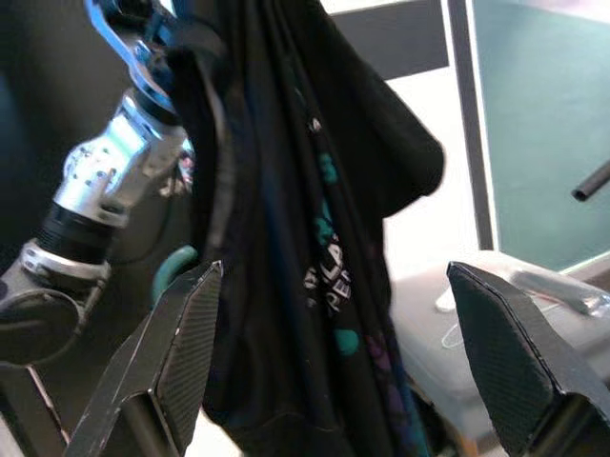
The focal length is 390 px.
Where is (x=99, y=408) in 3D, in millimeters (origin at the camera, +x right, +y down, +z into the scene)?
(-35, 32, 65)

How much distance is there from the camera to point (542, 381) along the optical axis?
0.068m

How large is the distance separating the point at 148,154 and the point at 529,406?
31.3 centimetres

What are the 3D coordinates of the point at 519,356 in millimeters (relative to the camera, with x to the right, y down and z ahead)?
(42, 27, 75)

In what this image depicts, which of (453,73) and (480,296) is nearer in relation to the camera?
(480,296)

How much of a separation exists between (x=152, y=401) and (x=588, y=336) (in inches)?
41.61

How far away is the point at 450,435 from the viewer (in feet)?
2.944

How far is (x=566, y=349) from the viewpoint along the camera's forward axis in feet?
0.237

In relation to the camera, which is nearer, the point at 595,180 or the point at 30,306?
the point at 30,306

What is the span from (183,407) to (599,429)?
0.074 meters

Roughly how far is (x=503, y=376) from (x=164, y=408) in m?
0.069

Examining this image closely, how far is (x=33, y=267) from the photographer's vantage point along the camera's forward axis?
30.6 centimetres

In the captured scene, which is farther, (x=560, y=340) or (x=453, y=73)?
(x=453, y=73)

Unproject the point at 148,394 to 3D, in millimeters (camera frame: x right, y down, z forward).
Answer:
(-27, 30, 66)

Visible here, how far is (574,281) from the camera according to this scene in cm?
94.1

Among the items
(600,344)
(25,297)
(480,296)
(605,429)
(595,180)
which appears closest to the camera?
(605,429)

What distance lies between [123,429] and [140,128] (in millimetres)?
284

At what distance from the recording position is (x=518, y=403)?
0.246 ft

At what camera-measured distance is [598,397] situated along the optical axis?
64 mm

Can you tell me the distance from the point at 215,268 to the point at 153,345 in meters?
0.034

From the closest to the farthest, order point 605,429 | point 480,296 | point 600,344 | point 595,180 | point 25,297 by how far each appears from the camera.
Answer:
1. point 605,429
2. point 480,296
3. point 25,297
4. point 595,180
5. point 600,344

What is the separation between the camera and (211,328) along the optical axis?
9.8cm

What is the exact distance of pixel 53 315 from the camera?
0.315 metres
